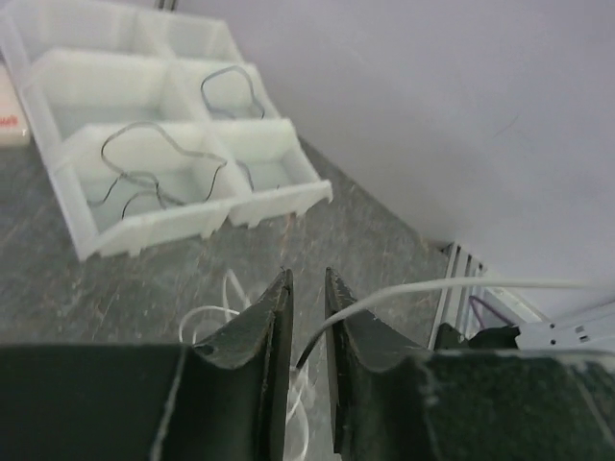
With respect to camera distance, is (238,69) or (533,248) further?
(533,248)

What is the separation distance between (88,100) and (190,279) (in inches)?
10.89

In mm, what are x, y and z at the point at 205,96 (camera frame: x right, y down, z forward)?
(-164, -204, 568)

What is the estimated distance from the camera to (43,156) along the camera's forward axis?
1.333 feet

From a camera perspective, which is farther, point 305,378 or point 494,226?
point 494,226

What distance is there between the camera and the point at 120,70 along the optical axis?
1.573ft

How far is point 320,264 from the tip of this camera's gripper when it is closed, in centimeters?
41.3

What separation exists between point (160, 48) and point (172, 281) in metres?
0.34

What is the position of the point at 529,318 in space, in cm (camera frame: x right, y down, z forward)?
(43.1, 17.4, 74.5)

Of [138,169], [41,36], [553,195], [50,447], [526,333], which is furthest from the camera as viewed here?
[553,195]

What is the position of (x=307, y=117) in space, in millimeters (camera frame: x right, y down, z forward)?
(-13, -222, 735)

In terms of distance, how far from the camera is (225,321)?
1.445 ft

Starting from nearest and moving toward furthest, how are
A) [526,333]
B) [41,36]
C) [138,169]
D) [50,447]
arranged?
[50,447]
[526,333]
[138,169]
[41,36]

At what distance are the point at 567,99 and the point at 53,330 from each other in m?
0.71

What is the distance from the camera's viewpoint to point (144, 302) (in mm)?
407

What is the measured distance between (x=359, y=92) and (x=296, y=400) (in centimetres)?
50.8

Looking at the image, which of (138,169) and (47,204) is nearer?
(47,204)

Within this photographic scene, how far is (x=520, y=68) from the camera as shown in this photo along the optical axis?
547 millimetres

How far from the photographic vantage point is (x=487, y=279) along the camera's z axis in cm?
71.4

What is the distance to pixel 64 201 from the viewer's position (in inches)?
15.25

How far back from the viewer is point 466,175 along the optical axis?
0.67 metres

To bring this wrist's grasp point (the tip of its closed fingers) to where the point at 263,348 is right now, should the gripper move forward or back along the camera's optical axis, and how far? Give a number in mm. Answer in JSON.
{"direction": "back", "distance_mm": 72}

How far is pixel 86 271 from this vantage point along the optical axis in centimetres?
39.4

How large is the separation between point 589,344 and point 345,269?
12.30 inches

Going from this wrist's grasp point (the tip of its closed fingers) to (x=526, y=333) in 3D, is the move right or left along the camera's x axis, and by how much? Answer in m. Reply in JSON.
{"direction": "right", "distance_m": 0.251}

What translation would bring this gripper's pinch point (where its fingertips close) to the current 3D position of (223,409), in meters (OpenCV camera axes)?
(-0.009, 0.002, -0.104)

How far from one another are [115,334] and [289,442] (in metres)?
0.21
